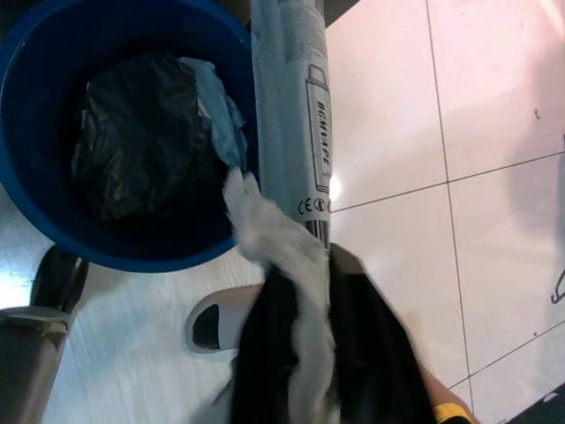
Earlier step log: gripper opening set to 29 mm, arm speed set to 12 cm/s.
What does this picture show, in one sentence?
A wrist-camera view looking down past a dark gripper at a white printed tube-like item beside a blue bin on a light floor.
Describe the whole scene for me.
A dark gripper reaches in from the bottom, with a blurry white strip of material in front of it and a white printed tube-like item just beyond. A round blue bin holding crumpled dark and light blue plastic is at the upper left. The floor is pale, with large tiles on the right and a wood-look surface at the lower left.
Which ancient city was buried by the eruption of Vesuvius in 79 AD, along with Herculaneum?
Pompeii
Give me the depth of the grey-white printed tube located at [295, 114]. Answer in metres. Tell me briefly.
0.118 m or so.
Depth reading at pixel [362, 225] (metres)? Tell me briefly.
Looks like 0.817 m.
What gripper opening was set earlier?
The gripper opening was set to 29 mm.
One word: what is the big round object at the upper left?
Bin
